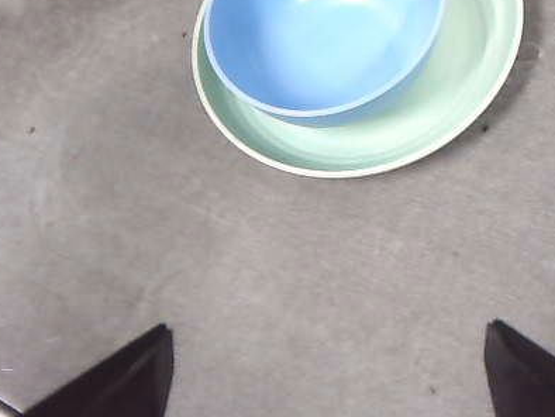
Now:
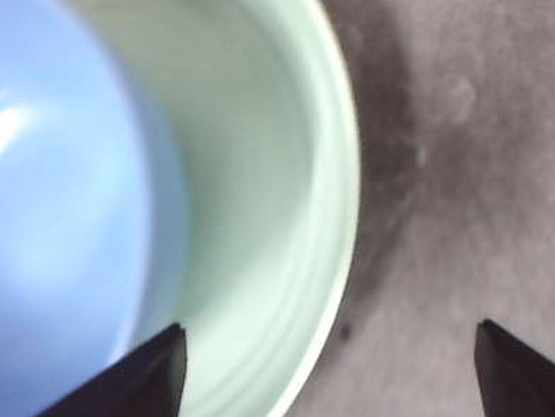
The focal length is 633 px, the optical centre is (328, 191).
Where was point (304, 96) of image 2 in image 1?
[490, 13]
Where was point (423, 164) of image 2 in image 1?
[541, 57]
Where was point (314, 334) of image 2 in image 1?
[483, 101]
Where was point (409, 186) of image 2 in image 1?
[532, 66]
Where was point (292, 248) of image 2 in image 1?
[468, 80]
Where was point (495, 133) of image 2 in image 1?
out of view
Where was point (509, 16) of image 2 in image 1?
out of view
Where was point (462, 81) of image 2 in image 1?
out of view
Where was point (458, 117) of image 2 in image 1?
out of view
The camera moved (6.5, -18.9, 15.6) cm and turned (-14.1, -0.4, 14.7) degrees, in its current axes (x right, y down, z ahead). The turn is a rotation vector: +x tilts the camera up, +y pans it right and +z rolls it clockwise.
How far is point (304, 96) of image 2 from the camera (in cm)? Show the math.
In image 1: (490, 13)
Lens distortion: small
Corrected for the turn = (490, 13) rotated by (14.1, 0.4, -14.7) degrees = (436, -213)
Parallax in y = -213 - 96 = -309 px
Pixels from centre = -213 - 191 = -404 px
Depth = (focal length × move down - pixels from centre × move ahead) / parallax = (633 × (-18.9) - (-404) × 15.6) / (-309) = (-11963.7 - (-6302.4)) / (-309) = -5661.3 / (-309) = 18.3 cm
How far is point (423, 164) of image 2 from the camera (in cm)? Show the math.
In image 1: (541, 57)
Lens distortion: small
Corrected for the turn = (541, 57) rotated by (14.1, 0.4, -14.7) degrees = (501, -175)
Parallax in y = -175 - 164 = -339 px
Pixels from centre = -175 - 191 = -366 px
Depth = (focal length × move down - pixels from centre × move ahead) / parallax = (633 × (-18.9) - (-366) × 15.6) / (-339) = (-11963.7 - (-5709.6)) / (-339) = -6254.1 / (-339) = 18.4 cm
